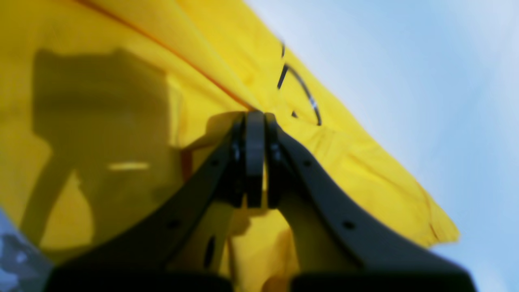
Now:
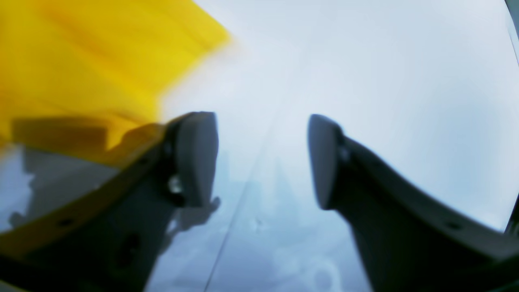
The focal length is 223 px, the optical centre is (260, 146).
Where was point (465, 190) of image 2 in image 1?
out of view
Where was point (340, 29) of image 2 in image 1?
[493, 100]
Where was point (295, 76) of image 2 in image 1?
[428, 148]
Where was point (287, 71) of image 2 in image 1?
[421, 141]
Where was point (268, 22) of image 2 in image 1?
[420, 87]
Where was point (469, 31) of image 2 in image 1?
out of view
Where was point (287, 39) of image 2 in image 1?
[433, 107]
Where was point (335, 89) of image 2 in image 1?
[463, 165]
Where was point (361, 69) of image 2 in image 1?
[499, 146]
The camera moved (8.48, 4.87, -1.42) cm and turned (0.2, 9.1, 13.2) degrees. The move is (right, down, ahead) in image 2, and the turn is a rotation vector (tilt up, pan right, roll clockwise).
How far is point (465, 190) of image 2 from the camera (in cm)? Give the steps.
In image 1: out of view, so can't triangulate
Depth ≈ 56.1 cm
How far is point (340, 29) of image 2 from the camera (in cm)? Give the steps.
In image 1: (493, 100)
Lens distortion: small
Without the rotation = (493, 100) rotated by (-0.2, -9.1, -13.2) degrees = (415, 65)
Disparity in x = 415 - 340 = 75 px
Pixels from centre = 415 - 260 = 155 px
Depth = (focal length × move right - pixels from centre × move ahead) / disparity = (223 × 8.48 - 155 × (-1.42)) / 75 = (1891.04 - (-220.1)) / 75 = 2111.14 / 75 = 28.1 cm
